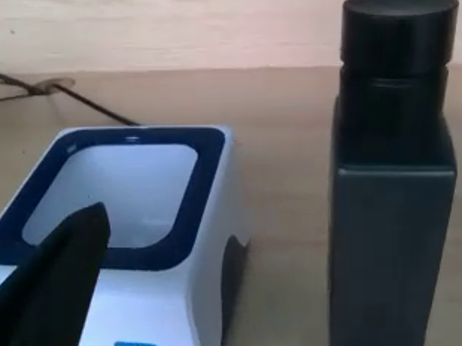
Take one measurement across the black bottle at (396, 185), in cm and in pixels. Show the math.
Physical span ≈ 3.3 cm
Opposite edges: (332, 184), (454, 187)
Span in pixels = √((454 - 332)² + (187 - 184)²) = 122 px
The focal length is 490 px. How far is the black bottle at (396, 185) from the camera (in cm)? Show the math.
Depth = focal length · physical span / span in pixels = 490 · 3.3 / 122 = 13.3 cm
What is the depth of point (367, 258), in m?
0.150
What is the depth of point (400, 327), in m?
0.170
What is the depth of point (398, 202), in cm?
13.6
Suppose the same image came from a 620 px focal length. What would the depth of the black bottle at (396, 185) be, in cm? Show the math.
Depth = focal length · physical span / span in pixels = 620 · 3.3 / 122 = 16.8 cm
